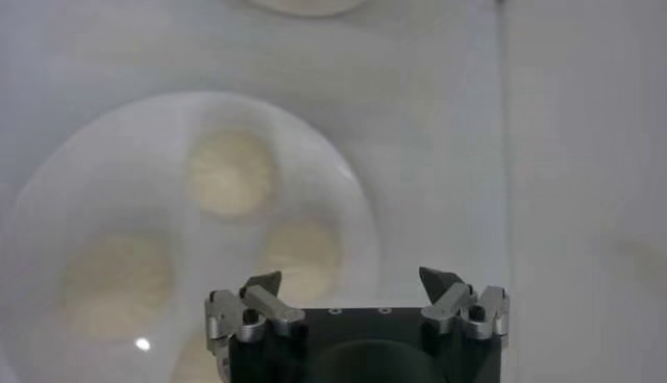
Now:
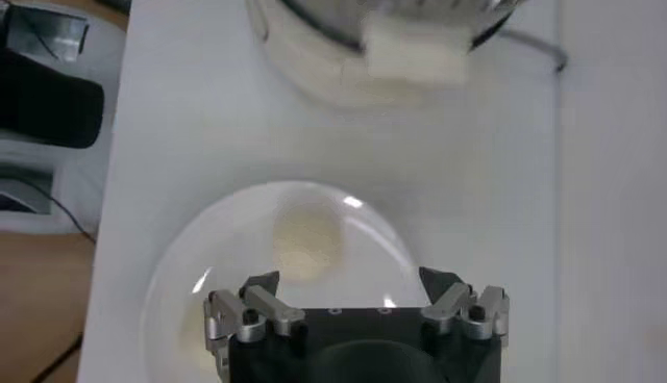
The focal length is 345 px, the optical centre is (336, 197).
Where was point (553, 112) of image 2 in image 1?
[498, 37]
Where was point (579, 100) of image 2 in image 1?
[524, 19]
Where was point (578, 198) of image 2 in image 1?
[527, 121]
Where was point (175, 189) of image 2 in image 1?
[41, 98]
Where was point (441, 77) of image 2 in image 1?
out of view
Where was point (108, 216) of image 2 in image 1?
out of view
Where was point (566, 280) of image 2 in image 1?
[518, 209]
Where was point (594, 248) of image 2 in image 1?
[545, 169]
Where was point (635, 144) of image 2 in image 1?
[583, 52]
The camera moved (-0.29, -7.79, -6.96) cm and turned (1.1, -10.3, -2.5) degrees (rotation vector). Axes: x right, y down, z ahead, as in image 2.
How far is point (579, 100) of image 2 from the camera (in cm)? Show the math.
Match in image 1: (524, 19)
Lens distortion: small
Corrected for the turn = (524, 19) rotated by (-1.1, 10.3, 2.5) degrees = (621, 16)
Parallax in y = 16 - 100 = -84 px
Pixels from centre = 16 - 197 = -181 px
Depth = (focal length × move down - pixels from centre × move ahead) / parallax = (345 × (-7.79) - (-181) × (-6.96)) / (-84) = (-2687.55 - 1259.76) / (-84) = -3947.31 / (-84) = 47.0 cm
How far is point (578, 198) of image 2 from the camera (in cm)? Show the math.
Match in image 1: (527, 121)
Lens distortion: small
Corrected for the turn = (527, 121) rotated by (-1.1, 10.3, 2.5) degrees = (621, 129)
Parallax in y = 129 - 198 = -69 px
Pixels from centre = 129 - 197 = -68 px
Depth = (focal length × move down - pixels from centre × move ahead) / parallax = (345 × (-7.79) - (-68) × (-6.96)) / (-69) = (-2687.55 - 473.28) / (-69) = -3160.83 / (-69) = 45.8 cm
